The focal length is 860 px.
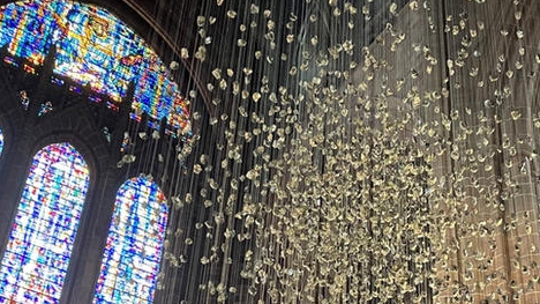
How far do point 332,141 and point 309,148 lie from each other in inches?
9.3

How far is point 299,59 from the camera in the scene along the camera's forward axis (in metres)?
11.8

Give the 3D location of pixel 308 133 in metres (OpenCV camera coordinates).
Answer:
(0.37, -0.17, 8.19)

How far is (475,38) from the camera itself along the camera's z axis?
908 centimetres

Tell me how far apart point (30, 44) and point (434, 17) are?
6521mm

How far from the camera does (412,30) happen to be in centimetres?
1011

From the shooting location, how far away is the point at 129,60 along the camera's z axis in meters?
14.0

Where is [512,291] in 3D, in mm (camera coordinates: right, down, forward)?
(2233, 1281, 7701)

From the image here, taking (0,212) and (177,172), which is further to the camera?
(177,172)

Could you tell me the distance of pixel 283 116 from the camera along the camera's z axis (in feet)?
26.4

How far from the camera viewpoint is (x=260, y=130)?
785cm

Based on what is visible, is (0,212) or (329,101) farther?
(0,212)

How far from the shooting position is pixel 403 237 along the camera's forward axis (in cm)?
751

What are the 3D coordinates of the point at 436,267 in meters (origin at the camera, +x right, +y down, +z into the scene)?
(1.47, 1.02, 7.45)

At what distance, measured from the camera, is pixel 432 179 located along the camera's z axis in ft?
24.1

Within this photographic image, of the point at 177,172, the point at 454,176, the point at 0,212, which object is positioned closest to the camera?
the point at 454,176

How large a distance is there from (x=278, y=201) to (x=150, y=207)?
16.4 feet

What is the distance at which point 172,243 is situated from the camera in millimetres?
10447

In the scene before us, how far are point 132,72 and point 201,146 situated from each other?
7.25ft

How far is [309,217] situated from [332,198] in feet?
0.90

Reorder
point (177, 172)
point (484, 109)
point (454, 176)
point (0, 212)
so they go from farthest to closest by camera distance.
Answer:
point (177, 172) > point (0, 212) > point (484, 109) > point (454, 176)

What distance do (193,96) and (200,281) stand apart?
2.83 metres

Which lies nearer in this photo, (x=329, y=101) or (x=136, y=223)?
(x=329, y=101)
